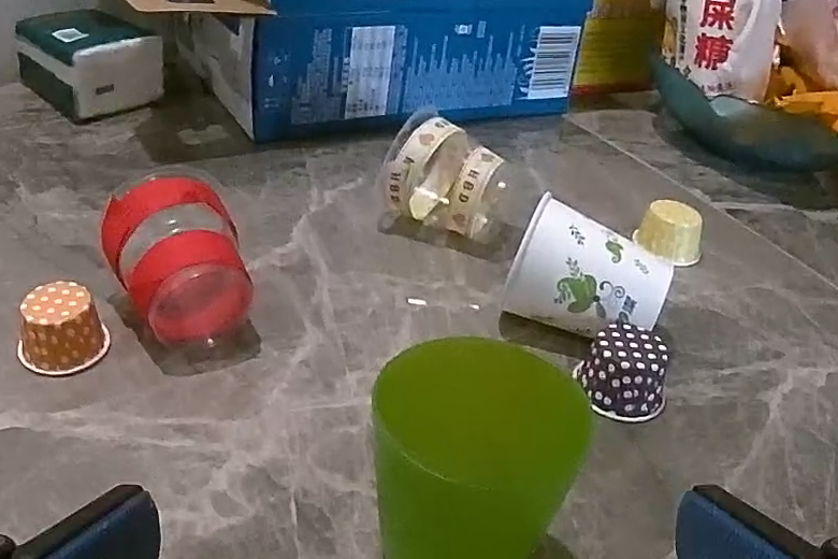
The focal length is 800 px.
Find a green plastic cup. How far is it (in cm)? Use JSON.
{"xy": [483, 431], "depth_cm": 25.5}
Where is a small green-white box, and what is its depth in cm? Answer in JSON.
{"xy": [84, 62], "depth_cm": 56.5}
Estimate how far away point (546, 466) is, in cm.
24.2
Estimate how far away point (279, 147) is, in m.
0.58
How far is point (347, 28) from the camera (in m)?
0.56
